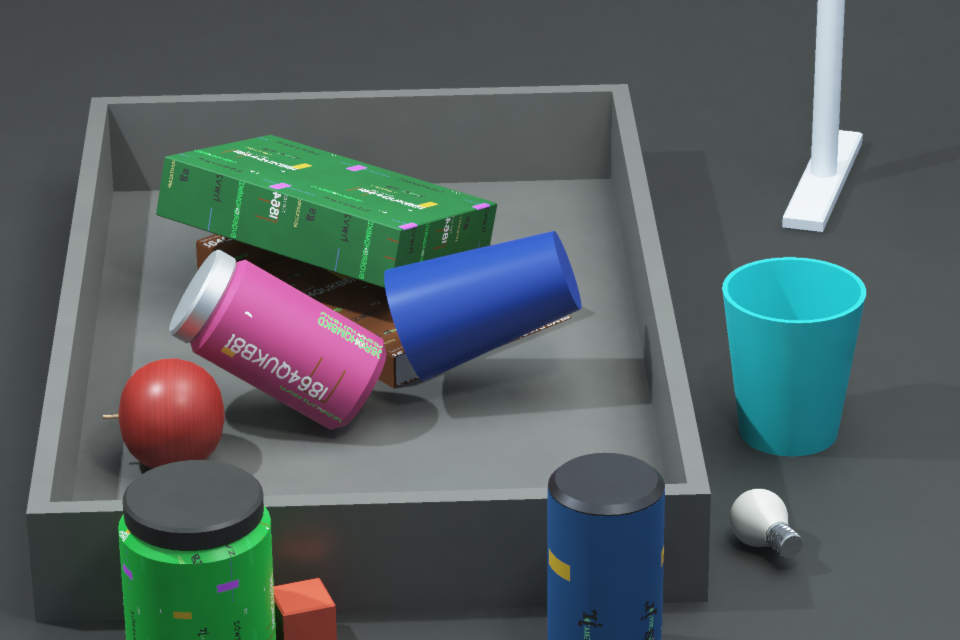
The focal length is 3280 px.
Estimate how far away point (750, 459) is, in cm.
210.6
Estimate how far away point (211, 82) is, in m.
2.650
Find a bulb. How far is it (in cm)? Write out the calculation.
Pixel: (764, 522)
Endpoints: (731, 508), (792, 530)
Apparent span = √((792 - 731)² + (530 - 508)²) = 65 px
Real span ≈ 4.1 cm
Distance from the camera = focal length × real span / apparent span = 3280 × 4.1 / 65 = 206.9 cm
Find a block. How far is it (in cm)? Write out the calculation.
Pixel: (304, 611)
Endpoints: (275, 611), (335, 608)
Apparent span = √((335 - 275)² + (611 - 608)²) = 60 px
Real span ≈ 3.5 cm
Distance from the camera = focal length × real span / apparent span = 3280 × 3.5 / 60 = 191.3 cm
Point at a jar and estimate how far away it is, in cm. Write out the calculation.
Pixel: (196, 555)
Endpoints: (120, 555), (271, 548)
Apparent span = √((271 - 120)² + (555 - 548)²) = 151 px
Real span ≈ 8.5 cm
Distance from the camera = focal length × real span / apparent span = 3280 × 8.5 / 151 = 184.6 cm
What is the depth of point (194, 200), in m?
2.245
